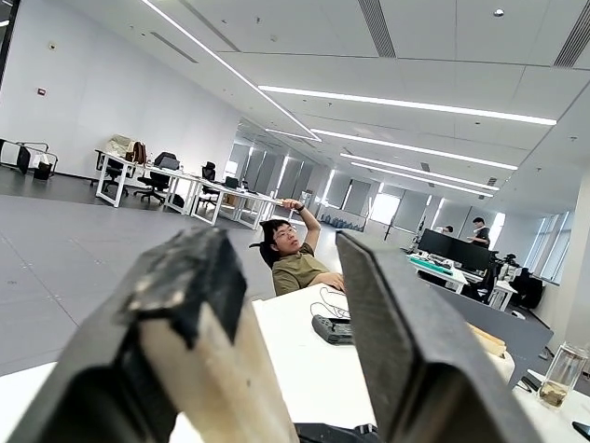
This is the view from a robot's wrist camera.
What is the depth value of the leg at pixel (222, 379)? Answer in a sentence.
The leg at pixel (222, 379) sits about 64 millimeters away.

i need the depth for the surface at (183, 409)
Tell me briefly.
Depth: 59 millimeters.

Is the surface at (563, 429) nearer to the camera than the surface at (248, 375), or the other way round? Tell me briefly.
Closer: the surface at (248, 375)

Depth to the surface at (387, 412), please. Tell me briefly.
60 millimeters.

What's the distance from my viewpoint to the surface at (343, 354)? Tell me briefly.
Maybe 704 millimeters.

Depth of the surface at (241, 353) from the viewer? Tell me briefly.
Maybe 72 millimeters.

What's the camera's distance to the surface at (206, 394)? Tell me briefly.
About 62 millimeters.

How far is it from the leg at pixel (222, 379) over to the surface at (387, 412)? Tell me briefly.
Close to 38 millimeters.

